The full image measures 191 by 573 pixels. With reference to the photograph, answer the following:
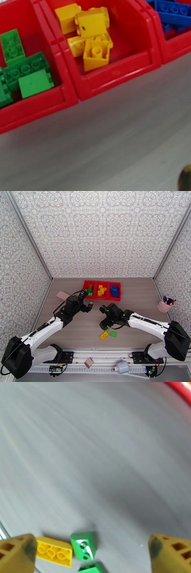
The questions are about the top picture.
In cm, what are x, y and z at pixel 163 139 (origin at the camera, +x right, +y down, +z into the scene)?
(8.8, 5.7, 28.3)

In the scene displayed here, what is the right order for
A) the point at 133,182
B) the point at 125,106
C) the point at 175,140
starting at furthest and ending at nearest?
the point at 125,106
the point at 175,140
the point at 133,182

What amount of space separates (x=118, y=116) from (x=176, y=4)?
0.654 ft

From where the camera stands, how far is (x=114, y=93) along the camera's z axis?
12.55 inches

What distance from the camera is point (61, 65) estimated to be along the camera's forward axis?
0.860ft

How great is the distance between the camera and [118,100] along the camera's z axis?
0.313 meters

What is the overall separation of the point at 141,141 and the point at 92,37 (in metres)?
0.168

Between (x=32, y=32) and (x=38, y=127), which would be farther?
(x=32, y=32)

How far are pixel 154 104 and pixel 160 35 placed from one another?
9.1 centimetres

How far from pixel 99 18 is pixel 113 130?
15.9 centimetres

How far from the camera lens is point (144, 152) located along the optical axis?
0.276 metres

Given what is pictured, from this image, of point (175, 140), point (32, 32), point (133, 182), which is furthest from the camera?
point (32, 32)

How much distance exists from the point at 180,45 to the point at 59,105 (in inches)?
7.20

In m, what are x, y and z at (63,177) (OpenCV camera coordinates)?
(-0.036, 0.098, 0.265)

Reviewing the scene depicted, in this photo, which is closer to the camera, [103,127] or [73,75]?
[73,75]

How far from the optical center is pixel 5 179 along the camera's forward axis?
26.3 centimetres

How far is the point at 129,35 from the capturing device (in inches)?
13.41

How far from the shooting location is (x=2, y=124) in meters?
0.266

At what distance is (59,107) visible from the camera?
277mm

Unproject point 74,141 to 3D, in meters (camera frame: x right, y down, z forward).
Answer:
(-0.025, 0.058, 0.287)

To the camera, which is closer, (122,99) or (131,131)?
(131,131)

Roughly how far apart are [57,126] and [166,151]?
0.143m

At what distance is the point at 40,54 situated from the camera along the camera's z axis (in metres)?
0.325
